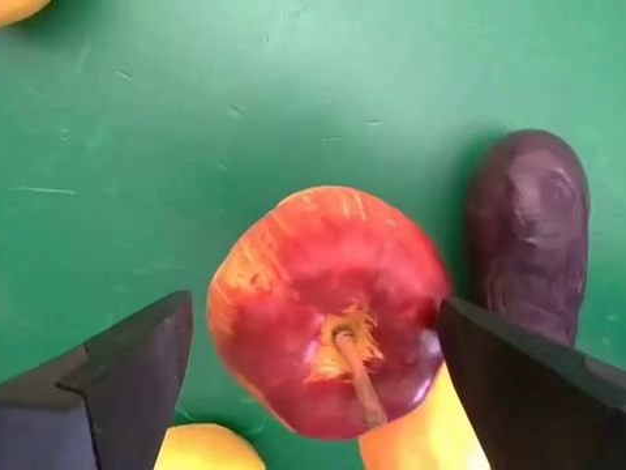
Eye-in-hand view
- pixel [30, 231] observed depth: 18.1 cm
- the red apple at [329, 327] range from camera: 10.3 cm
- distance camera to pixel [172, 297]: 9.9 cm
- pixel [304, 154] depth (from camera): 17.6 cm
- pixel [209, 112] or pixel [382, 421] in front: pixel [382, 421]
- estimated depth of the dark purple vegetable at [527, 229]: 15.1 cm
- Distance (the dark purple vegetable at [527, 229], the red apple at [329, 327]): 8.8 cm
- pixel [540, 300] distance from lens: 15.6 cm
